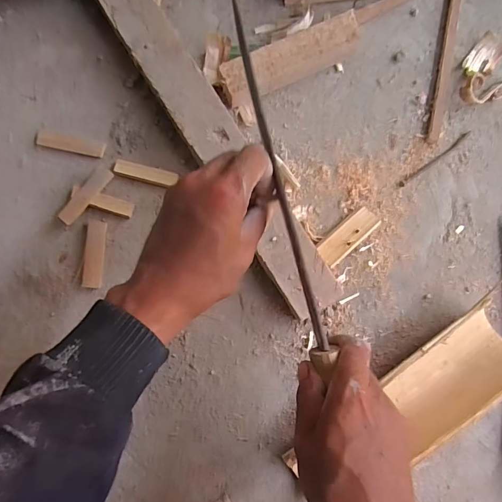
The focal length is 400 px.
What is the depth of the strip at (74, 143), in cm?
44.7
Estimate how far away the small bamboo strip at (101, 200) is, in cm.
44.6
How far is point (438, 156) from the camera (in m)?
0.450
